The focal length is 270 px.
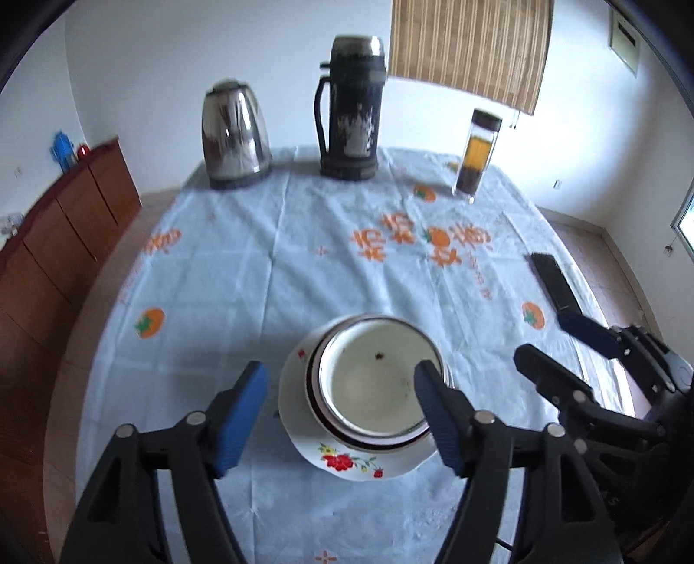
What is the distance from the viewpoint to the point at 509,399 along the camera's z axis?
27.6cm

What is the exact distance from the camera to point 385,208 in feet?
1.63

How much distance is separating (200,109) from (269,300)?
6.206ft

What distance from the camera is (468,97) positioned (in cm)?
129.5

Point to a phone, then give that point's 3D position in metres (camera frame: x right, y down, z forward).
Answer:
(556, 282), at (0.429, -0.028, 0.394)

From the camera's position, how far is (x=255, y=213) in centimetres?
47.7

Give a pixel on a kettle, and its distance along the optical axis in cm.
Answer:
(234, 135), 44.9 cm

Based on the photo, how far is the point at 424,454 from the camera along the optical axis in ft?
0.69

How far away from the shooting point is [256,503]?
20.5 cm

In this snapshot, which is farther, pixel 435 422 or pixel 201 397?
pixel 201 397

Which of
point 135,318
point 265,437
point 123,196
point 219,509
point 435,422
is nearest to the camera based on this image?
point 219,509

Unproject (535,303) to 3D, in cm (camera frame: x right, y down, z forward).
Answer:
(34.2, 1.3, 37.1)

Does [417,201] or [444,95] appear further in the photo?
[444,95]

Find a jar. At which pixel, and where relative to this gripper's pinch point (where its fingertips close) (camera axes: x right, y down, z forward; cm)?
(477, 154), offset (29.6, -33.9, 32.2)

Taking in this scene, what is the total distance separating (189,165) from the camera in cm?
170.8

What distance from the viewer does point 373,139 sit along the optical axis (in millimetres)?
487

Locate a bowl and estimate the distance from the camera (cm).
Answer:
(376, 387), 27.0 cm

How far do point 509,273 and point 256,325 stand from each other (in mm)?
431

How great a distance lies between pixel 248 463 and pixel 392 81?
1.95m

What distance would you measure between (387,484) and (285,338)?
21.2 cm

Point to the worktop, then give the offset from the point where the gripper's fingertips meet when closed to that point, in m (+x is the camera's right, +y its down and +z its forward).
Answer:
[243, 278], offset (-0.145, -0.063, 0.251)

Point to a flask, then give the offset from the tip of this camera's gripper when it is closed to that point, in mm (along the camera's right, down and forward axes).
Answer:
(351, 109), offset (24, -396, 288)

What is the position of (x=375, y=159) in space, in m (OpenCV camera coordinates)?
(0.081, -0.310, 0.538)
